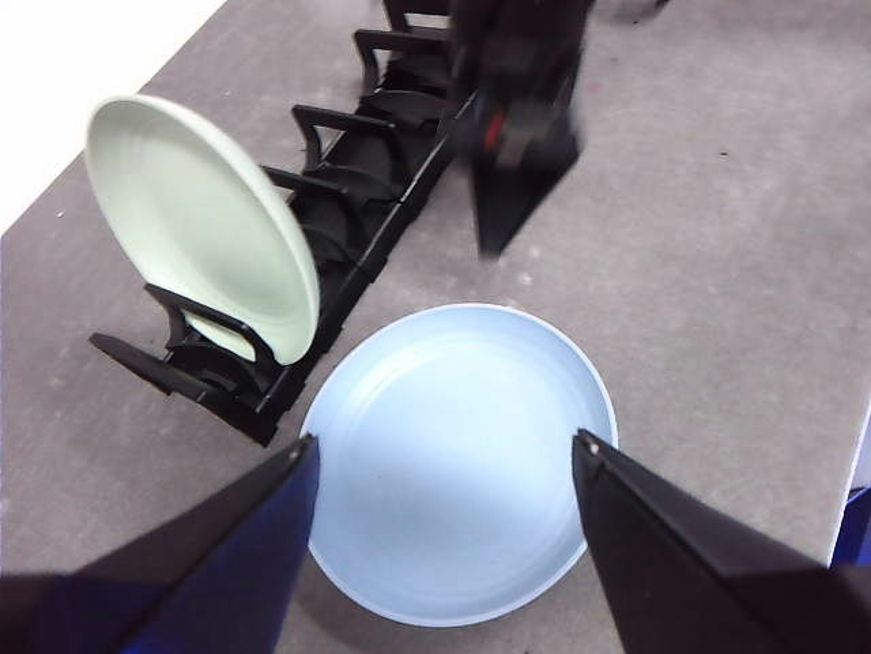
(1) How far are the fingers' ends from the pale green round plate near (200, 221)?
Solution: 36 cm
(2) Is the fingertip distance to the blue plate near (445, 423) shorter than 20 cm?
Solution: no
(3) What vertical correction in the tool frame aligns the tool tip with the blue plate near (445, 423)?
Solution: 13 cm down
